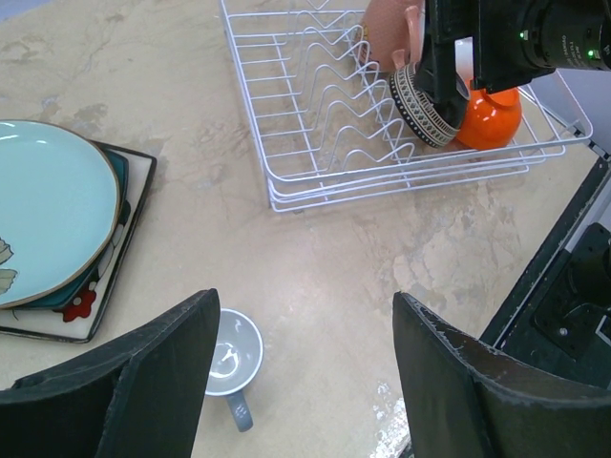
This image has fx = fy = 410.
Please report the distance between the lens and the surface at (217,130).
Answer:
526 mm
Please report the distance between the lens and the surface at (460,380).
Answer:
74 mm
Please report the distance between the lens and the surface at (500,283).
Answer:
502 mm
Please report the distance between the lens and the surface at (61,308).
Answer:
396 mm
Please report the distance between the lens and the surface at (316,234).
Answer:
489 mm
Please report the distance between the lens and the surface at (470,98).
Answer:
510 mm
